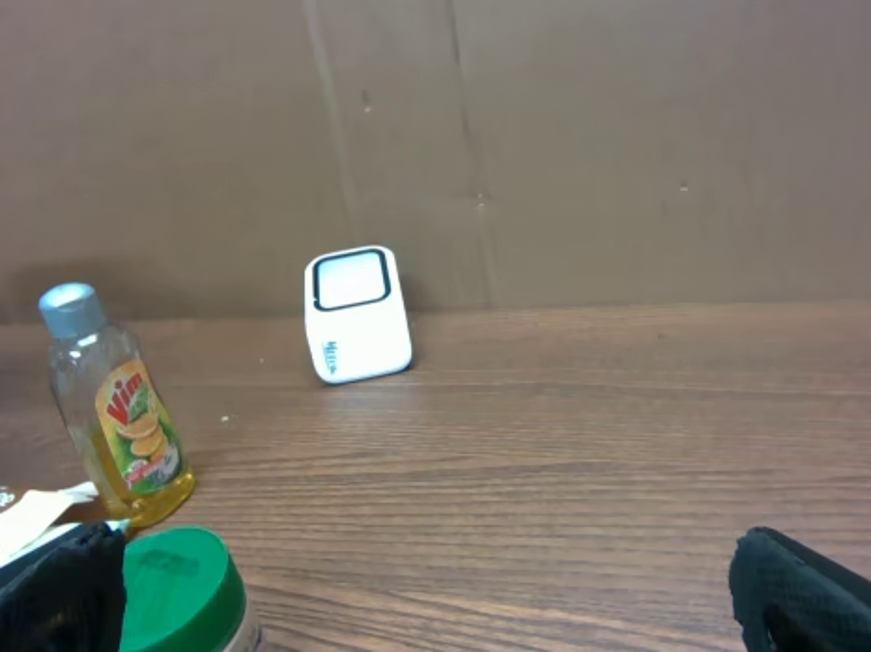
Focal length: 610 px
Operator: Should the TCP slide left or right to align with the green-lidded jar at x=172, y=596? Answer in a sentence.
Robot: Relative to my fingers, the green-lidded jar at x=172, y=596 is on my left.
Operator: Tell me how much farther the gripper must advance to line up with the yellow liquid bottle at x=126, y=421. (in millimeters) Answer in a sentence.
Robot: Projected onto the approach axis, the distance from the fingertips to the yellow liquid bottle at x=126, y=421 comes to 253mm.
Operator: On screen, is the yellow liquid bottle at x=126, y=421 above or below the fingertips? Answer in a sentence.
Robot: The yellow liquid bottle at x=126, y=421 appears above the fingertips in the photo.
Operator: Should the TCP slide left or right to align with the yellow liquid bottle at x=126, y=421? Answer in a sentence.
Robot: To reach the yellow liquid bottle at x=126, y=421, the hand has to go left.
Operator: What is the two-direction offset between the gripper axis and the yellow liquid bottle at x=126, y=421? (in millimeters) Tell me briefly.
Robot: The gripper should go 204mm left and 139mm down.
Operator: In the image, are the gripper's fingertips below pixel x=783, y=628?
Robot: No.
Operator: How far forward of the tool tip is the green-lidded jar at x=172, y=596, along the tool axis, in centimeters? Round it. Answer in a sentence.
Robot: Looking down the gripper's axis, the fingertips are behind the green-lidded jar at x=172, y=596 by 10cm.
